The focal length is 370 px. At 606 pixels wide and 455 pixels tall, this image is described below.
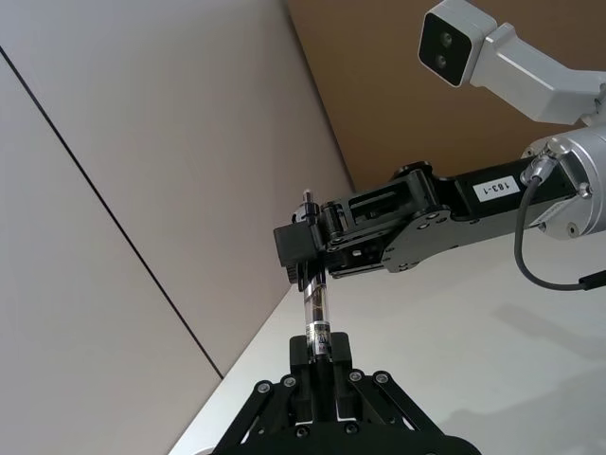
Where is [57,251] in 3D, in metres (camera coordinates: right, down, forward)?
(-0.269, 0.032, 0.402)

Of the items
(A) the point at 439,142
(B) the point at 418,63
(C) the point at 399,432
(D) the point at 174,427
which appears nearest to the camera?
(C) the point at 399,432

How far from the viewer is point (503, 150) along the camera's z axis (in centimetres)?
70.2

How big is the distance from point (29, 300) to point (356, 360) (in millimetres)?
382

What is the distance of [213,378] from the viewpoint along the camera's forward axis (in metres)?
0.548

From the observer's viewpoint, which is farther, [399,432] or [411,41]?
[411,41]

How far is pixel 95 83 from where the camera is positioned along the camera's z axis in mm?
452

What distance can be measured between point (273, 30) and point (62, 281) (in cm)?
59.8

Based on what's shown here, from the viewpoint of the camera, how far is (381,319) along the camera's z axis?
550 mm

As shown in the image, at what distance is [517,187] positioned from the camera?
0.170 m

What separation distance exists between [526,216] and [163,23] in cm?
55.4

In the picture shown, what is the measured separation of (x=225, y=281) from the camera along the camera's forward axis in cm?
59.0

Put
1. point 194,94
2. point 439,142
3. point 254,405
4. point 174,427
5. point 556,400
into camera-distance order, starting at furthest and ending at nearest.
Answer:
1. point 439,142
2. point 194,94
3. point 174,427
4. point 556,400
5. point 254,405

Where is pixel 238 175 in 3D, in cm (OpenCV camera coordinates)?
(-11.2, -7.8, 63.3)

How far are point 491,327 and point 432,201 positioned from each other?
398mm

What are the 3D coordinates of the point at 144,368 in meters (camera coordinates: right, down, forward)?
(-0.202, 0.184, 0.467)

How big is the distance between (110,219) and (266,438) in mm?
414

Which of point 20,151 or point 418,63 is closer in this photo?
point 20,151

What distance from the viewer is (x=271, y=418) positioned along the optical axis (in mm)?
134

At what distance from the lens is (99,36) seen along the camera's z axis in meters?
0.460

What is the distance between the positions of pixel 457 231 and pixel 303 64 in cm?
73.7

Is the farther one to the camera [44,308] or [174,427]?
[174,427]

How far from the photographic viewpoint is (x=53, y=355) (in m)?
0.388
